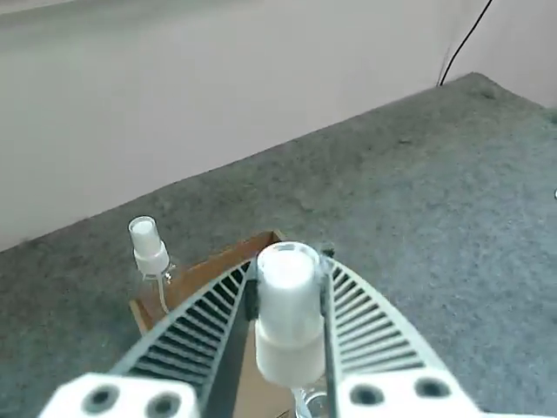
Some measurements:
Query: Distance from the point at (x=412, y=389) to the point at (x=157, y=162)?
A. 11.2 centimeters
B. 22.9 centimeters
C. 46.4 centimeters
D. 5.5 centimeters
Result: C.
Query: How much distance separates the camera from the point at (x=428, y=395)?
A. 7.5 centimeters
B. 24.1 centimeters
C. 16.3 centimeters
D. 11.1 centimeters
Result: A.
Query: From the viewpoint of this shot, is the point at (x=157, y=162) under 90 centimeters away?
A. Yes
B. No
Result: A.
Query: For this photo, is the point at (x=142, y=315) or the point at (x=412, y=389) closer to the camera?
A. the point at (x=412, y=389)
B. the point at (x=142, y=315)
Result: A.
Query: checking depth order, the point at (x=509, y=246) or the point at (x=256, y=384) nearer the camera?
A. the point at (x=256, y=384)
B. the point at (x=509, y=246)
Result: A.
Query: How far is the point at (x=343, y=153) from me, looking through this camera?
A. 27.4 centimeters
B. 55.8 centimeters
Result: B.
